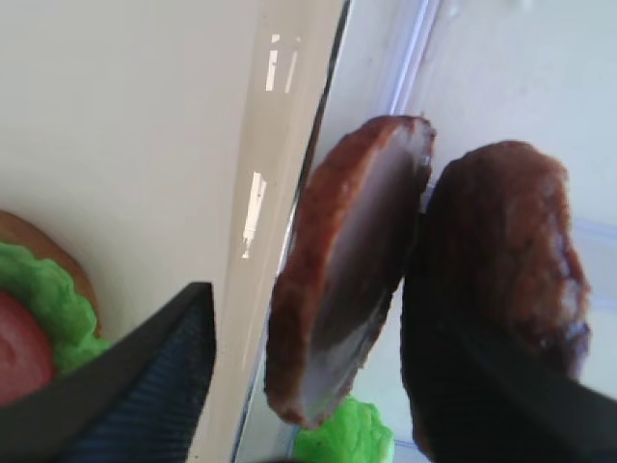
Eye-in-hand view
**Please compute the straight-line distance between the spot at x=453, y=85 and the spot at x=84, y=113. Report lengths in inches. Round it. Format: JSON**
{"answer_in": 5}

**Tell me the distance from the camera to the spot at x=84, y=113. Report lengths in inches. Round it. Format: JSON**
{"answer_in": 7}

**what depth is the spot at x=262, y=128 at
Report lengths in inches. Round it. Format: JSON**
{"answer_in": 7}

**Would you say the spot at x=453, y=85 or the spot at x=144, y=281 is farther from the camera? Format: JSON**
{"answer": "spot at x=144, y=281"}

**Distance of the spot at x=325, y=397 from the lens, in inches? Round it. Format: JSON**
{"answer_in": 5}

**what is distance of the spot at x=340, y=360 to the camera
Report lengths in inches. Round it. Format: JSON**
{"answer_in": 5}

